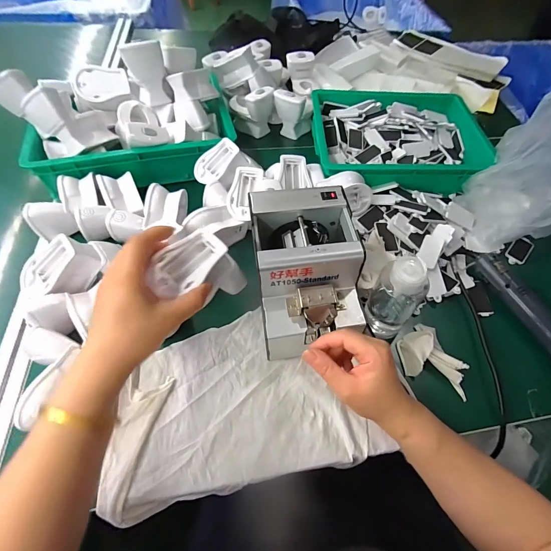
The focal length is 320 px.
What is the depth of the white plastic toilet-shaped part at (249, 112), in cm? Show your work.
Opposite edges: (258, 88), (258, 138)
Actual size ≈ 10.9 cm
Size in pixels = 138 − 88 = 50 px
Depth = focal length × actual size / size in pixels = 320 × 10.9 / 50 = 69.8 cm
